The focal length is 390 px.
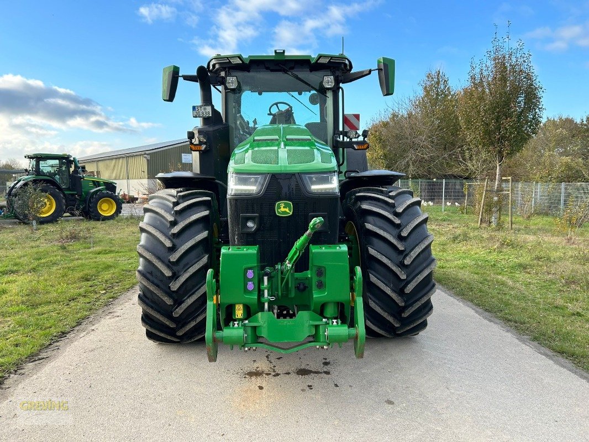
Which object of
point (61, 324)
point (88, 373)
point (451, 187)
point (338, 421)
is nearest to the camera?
point (338, 421)

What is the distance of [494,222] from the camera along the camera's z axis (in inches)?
470

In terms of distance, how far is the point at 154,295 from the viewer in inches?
124

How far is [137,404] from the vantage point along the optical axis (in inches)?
108

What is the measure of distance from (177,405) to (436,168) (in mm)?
24979

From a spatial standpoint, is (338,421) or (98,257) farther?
(98,257)

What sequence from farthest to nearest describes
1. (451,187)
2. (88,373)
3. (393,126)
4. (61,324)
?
1. (393,126)
2. (451,187)
3. (61,324)
4. (88,373)

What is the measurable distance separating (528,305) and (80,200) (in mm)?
16085

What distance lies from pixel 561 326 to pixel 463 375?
1.87 meters

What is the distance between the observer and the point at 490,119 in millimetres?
11547

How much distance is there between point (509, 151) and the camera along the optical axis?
1172 centimetres

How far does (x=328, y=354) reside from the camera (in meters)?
3.50

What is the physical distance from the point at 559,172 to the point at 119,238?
1944 centimetres

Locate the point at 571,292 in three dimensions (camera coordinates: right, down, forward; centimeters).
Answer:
(388, 100, 553)

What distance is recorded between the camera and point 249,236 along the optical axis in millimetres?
3059

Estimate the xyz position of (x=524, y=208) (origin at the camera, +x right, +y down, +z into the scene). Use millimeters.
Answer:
(8822, -477, 15117)

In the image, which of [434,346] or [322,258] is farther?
[434,346]

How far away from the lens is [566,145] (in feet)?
88.1

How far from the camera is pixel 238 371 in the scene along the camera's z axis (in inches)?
126

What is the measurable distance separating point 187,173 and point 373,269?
191cm

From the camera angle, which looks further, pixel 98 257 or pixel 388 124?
pixel 388 124

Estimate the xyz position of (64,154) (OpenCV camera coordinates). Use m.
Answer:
(-9.05, -2.60, 15.52)

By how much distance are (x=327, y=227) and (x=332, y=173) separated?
0.42 m
